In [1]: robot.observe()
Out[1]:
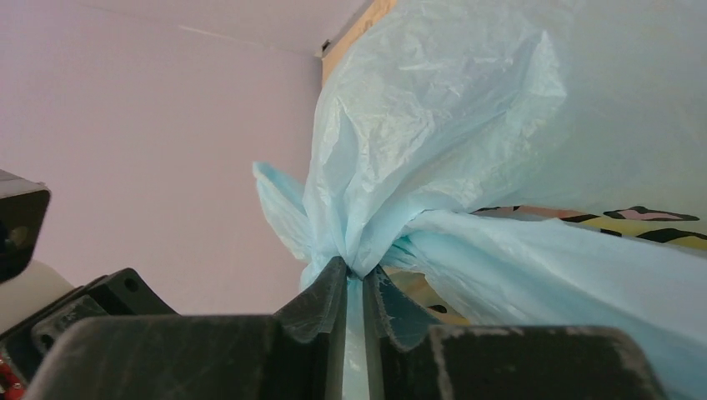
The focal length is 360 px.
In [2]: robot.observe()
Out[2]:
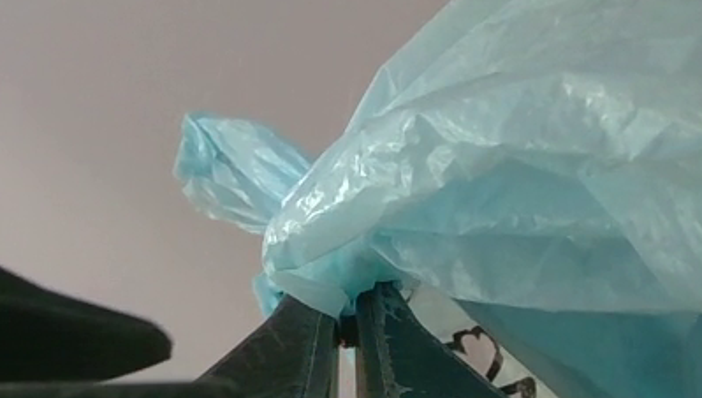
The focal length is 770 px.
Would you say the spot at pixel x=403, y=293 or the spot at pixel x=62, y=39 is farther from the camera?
The spot at pixel x=62, y=39.
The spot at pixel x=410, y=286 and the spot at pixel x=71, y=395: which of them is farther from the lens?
Looks like the spot at pixel x=410, y=286.
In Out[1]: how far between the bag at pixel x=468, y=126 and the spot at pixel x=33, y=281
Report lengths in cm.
Approximately 19 cm.
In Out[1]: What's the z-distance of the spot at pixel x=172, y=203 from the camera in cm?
Maybe 52 cm.
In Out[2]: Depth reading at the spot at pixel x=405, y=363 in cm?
It's 9 cm away.
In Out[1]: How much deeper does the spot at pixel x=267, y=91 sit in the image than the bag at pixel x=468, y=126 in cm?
45 cm.
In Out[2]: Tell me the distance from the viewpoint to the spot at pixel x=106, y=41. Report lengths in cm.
62 cm from the camera.
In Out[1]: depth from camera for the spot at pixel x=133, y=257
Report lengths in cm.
Close to 50 cm.
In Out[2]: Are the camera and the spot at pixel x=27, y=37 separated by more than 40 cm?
yes
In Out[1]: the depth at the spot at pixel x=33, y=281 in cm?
That's 15 cm.
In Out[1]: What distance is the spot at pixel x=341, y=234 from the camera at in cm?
The camera is 14 cm from the spot at pixel x=341, y=234.
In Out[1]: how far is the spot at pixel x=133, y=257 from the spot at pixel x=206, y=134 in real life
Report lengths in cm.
The distance is about 20 cm.
